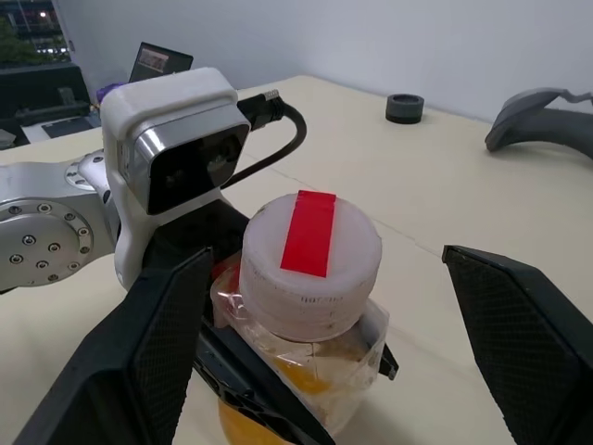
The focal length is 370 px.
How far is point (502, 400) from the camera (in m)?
0.076
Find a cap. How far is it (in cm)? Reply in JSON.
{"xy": [299, 306], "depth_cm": 9.4}
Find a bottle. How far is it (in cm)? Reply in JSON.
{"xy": [316, 328], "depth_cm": 10.1}
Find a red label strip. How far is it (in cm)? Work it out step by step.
Location: (306, 255)
Endpoints: (289, 230), (331, 236)
Apparent span = sqrt((331 - 289)**2 + (236 - 230)**2) = 42 px
Real span ~ 1.2 cm
Distance from the camera = focal length * real span / apparent span = 370 * 1.2 / 42 = 10.6 cm
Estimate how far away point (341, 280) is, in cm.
9.3
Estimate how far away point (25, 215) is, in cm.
18.1
